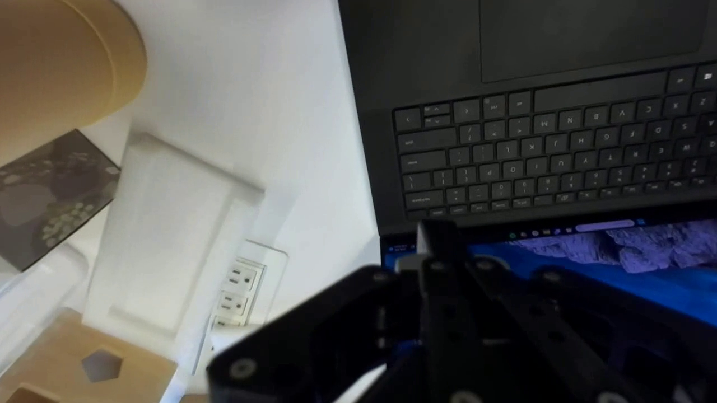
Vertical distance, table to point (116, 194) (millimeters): 15
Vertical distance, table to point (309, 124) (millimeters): 0
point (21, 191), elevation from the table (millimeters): 84
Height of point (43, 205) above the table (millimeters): 78
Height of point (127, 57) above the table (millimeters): 22
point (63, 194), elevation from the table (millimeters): 60
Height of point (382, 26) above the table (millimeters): 0
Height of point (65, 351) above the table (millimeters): 41
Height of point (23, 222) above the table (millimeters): 98
